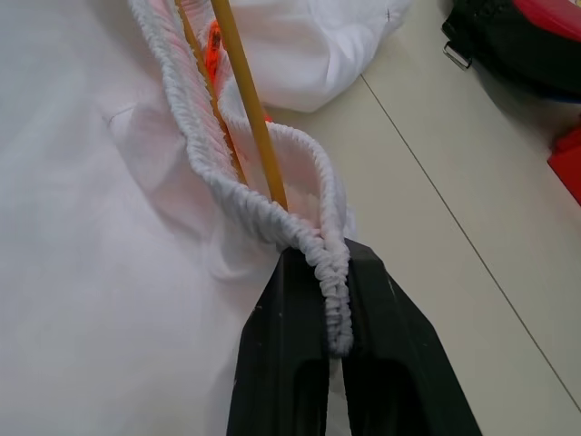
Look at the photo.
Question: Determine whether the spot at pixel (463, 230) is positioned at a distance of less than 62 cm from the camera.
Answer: yes

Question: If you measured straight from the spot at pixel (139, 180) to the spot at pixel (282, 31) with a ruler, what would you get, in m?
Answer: I get 0.124 m.

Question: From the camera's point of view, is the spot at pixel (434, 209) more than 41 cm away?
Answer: no

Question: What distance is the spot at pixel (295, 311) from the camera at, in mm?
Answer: About 60 mm from the camera.

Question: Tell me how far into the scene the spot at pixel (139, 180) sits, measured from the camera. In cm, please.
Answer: Estimated at 18.5 cm.

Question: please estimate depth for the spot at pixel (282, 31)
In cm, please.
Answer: It's roughly 21.7 cm from the lens.

